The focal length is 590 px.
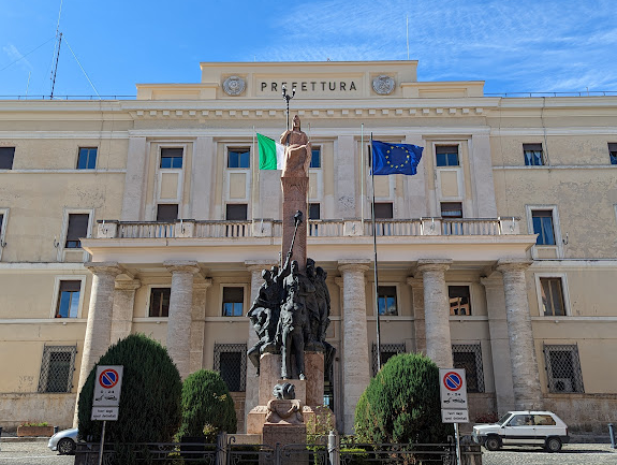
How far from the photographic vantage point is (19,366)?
30.9 metres

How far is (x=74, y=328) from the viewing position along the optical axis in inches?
1240

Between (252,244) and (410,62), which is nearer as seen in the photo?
(252,244)

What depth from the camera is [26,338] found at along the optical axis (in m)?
31.3

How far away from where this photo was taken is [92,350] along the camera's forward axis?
26.7m

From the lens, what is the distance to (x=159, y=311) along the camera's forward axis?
31.5 meters

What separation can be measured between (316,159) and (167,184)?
8782 millimetres

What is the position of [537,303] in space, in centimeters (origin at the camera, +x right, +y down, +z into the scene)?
(1208, 374, 3162)

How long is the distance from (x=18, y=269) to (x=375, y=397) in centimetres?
2747

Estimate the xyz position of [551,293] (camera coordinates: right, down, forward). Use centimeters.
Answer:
(1296, 326, 3197)

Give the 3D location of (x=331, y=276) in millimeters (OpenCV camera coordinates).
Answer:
(1143, 2231, 30266)

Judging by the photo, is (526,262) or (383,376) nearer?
(383,376)

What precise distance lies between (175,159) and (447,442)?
92.9 ft

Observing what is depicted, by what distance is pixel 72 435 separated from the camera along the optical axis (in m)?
20.4

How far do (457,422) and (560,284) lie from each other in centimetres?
2549

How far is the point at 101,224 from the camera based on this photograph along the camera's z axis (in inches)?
1129

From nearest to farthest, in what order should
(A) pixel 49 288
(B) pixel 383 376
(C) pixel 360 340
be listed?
(B) pixel 383 376
(C) pixel 360 340
(A) pixel 49 288

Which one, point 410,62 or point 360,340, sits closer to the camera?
point 360,340

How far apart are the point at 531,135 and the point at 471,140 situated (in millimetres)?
3660

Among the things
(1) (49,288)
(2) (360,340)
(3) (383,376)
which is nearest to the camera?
(3) (383,376)

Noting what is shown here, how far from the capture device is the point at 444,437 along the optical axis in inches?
403

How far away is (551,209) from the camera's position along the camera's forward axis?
33.6 m

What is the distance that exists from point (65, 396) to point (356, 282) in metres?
16.0
